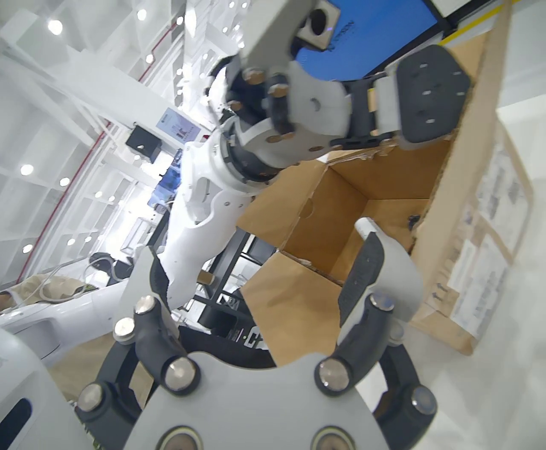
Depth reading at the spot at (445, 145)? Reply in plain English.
Relative to the camera, the spot at (445, 145) sits at a depth of 25.7 cm.
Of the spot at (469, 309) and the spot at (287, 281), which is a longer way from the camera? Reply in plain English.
Measured from the camera, the farther of the spot at (469, 309) and the spot at (287, 281) is the spot at (287, 281).
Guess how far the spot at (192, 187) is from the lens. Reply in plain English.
From the lens, the spot at (192, 187) is about 23.6 cm away.
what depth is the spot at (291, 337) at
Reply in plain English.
The camera's distance to the spot at (291, 337) comes out to 25.5 cm.
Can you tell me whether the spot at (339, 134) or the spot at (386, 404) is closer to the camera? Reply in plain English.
Comparing the spot at (339, 134) with the spot at (386, 404), the nearer to the camera is the spot at (386, 404).
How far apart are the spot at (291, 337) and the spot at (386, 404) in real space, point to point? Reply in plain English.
Measured point to point, the spot at (291, 337) and the spot at (386, 404) are 19.9 cm apart.
